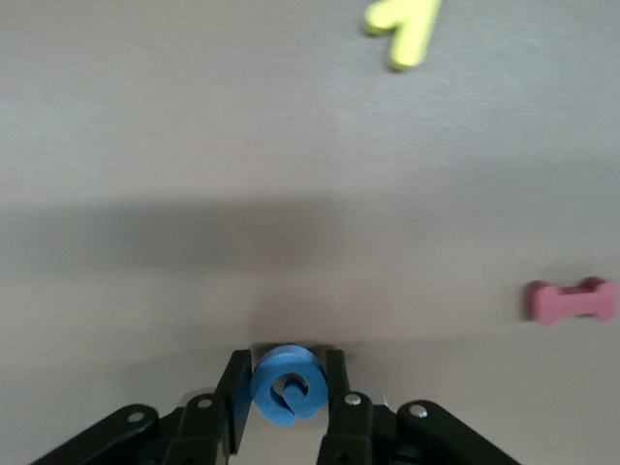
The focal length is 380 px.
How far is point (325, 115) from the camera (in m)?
0.143
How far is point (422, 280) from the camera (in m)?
0.156
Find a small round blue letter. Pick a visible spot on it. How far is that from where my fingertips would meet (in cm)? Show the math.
Where the fingertips would meet: at (287, 370), depth ≈ 16.4 cm
Small round blue letter: at (288, 386), depth ≈ 14.5 cm
Forward = object depth - fingertip depth = 14.5 - 16.4 = -1.9 cm
Right of the fingertips ≈ 0.2 cm
Down from the fingertips ≈ -0.1 cm
Straight-line distance = sqrt(forward^2 + right^2 + down^2) = sqrt((-1.9)^2 + 0.2^2 + (-0.1)^2) = 1.9 cm
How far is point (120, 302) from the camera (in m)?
0.158
